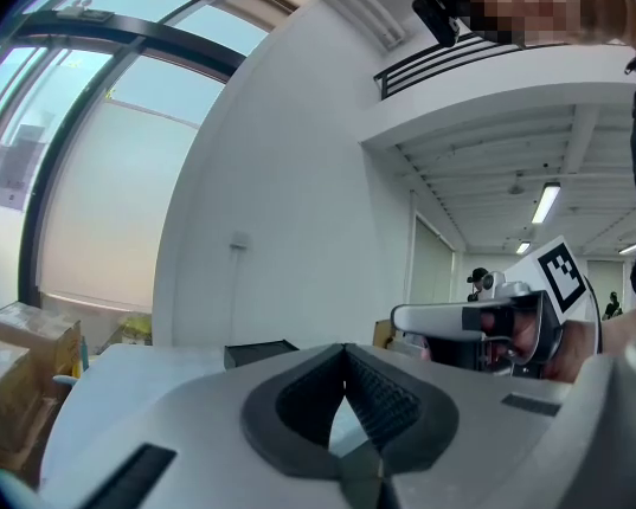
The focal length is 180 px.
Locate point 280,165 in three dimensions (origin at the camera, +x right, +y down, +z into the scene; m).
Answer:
(-0.247, -0.564, 1.067)

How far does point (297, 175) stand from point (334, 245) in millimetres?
565

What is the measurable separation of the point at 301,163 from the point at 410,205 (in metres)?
1.77

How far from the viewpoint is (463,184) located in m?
2.04

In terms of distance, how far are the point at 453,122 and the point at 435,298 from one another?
3.57 metres

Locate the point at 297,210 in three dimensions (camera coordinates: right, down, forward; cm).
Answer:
(-13.3, -28.9, 114.9)

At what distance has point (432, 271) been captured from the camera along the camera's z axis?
3282 millimetres

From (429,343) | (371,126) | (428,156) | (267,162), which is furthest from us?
(428,156)

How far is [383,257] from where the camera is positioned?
5.805ft

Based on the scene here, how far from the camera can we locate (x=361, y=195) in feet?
5.12

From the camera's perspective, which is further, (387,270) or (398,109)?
(387,270)

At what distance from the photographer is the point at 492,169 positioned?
152.7 centimetres

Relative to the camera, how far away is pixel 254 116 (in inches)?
37.02

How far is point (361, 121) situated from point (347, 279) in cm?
163.4

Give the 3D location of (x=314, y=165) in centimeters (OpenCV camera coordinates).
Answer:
(-3.5, -65.1, 123.0)

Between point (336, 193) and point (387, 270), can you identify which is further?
point (387, 270)

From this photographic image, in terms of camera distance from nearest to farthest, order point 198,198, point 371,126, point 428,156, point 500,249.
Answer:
point 198,198
point 371,126
point 428,156
point 500,249

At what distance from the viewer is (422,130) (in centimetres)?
122.3

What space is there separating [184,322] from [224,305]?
8.45 inches

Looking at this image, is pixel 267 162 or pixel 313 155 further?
pixel 313 155

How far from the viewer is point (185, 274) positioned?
0.76 m

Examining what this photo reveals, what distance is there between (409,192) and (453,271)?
3943 mm

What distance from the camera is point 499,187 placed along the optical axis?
1.75m
